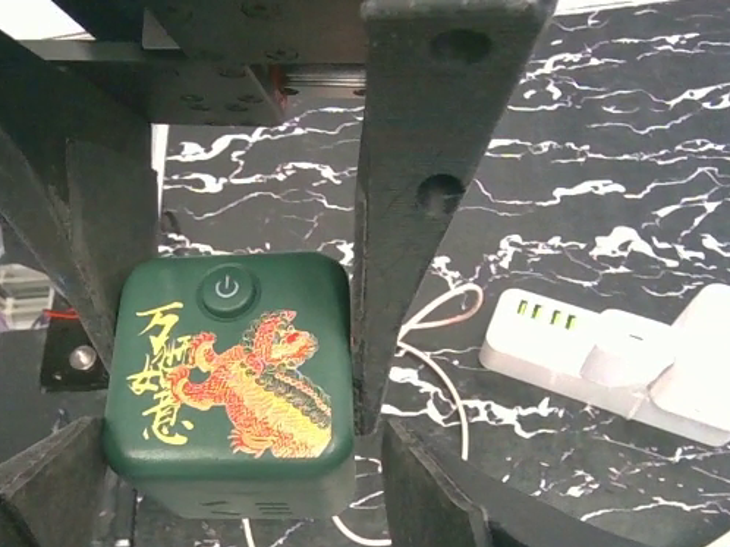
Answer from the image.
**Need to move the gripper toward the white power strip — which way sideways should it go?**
right

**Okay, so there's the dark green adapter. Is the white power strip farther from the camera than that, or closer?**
farther

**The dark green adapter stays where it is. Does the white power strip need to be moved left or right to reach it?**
left

